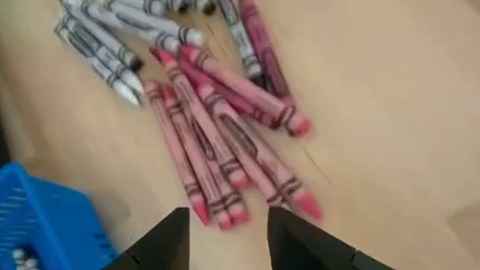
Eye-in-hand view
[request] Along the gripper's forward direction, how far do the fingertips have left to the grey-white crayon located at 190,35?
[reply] 12.0 centimeters.
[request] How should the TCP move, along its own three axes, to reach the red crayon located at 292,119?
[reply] Right: 3.5 centimeters, up: 1.3 centimeters and forward: 7.4 centimeters.
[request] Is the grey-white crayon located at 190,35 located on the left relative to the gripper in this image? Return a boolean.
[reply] True
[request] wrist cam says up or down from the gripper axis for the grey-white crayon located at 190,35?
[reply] Up.
